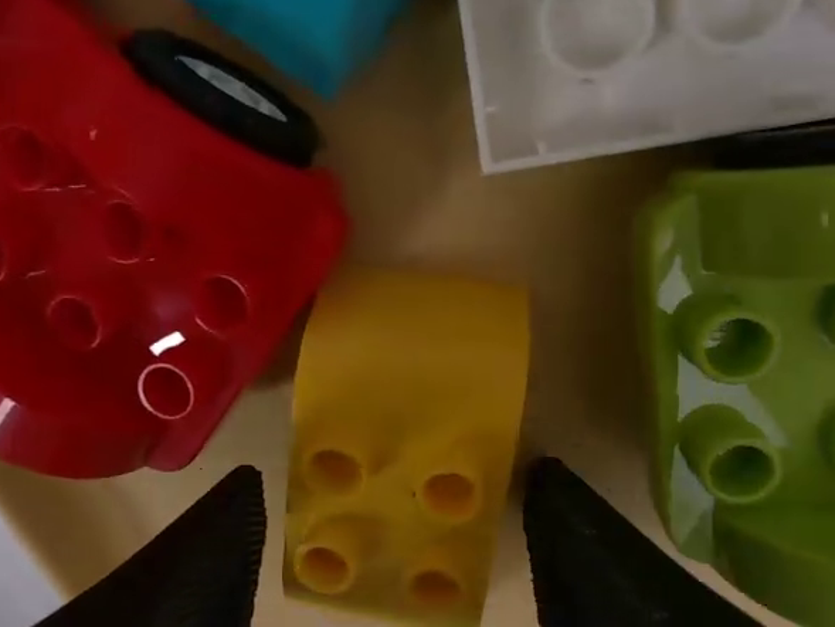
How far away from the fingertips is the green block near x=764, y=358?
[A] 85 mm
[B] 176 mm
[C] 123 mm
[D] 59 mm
D
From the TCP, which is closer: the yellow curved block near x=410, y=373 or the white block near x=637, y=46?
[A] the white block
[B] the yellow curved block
B
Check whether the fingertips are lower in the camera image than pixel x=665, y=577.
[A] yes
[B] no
B
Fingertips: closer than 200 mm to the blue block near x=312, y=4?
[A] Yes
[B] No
A
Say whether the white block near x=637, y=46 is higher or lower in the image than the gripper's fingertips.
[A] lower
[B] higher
B
